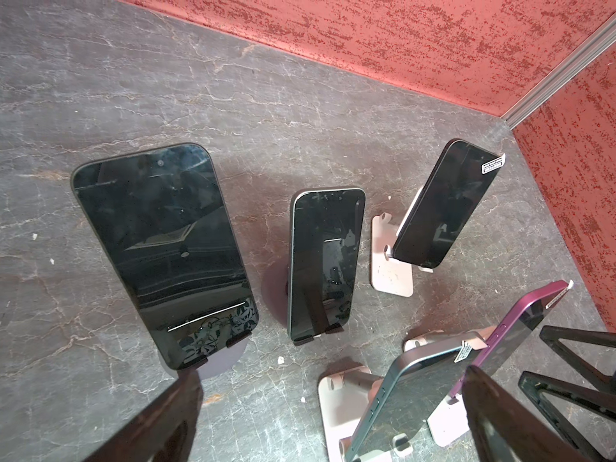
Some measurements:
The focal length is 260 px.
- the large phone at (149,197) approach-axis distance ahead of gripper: 9 centimetres
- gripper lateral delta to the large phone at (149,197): 11 centimetres to the left
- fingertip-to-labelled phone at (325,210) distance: 14 centimetres
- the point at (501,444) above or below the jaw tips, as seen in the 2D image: below
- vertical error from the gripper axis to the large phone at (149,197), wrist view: 3 centimetres up
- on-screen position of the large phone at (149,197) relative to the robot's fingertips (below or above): above
